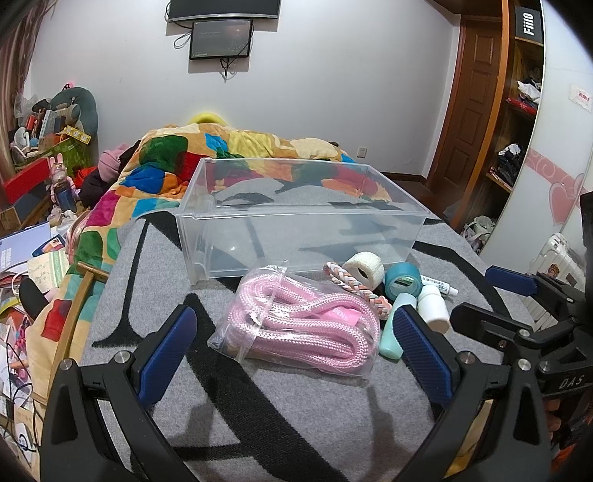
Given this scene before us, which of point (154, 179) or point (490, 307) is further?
point (154, 179)

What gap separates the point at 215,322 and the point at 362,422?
0.446 ft

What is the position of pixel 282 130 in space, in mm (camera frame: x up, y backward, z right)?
(834, -1649, -102)

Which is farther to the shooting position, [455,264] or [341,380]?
[455,264]

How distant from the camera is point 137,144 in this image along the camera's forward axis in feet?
2.39

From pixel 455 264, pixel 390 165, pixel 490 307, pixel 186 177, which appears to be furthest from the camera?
pixel 390 165

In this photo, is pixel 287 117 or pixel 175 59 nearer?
pixel 175 59

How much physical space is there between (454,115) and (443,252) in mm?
2232

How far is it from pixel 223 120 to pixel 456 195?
6.857ft

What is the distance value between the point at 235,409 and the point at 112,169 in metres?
0.94

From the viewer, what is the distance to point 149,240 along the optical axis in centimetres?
25.0

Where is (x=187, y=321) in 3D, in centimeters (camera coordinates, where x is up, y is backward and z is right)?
(-3.7, -9.6, -5.0)

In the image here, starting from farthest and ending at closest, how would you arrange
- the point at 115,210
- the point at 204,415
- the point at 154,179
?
1. the point at 154,179
2. the point at 115,210
3. the point at 204,415

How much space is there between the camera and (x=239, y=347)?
13.4 cm

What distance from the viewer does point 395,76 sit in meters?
1.52

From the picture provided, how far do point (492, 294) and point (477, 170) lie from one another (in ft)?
4.06

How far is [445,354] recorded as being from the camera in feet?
0.21

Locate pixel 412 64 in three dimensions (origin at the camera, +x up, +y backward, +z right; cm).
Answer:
(154.6, -145.2, 102.0)

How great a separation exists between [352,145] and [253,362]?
2020 millimetres

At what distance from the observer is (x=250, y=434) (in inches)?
4.26

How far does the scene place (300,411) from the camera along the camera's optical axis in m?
0.13

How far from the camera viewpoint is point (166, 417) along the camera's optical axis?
0.10m

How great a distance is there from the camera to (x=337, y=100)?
1.59 metres
